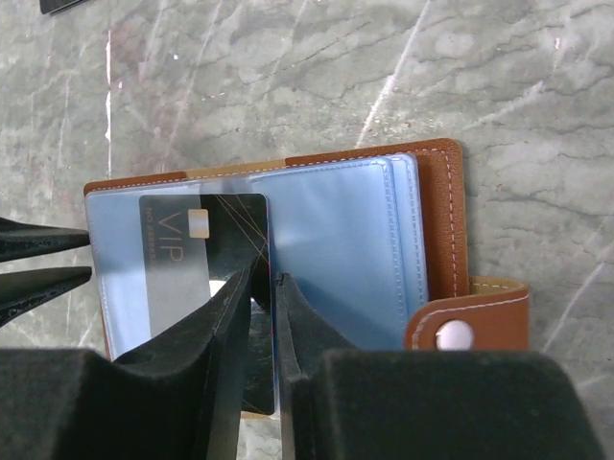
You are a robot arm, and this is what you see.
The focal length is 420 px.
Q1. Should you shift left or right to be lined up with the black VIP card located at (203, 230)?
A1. left

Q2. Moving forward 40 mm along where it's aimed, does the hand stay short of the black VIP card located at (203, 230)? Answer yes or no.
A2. no

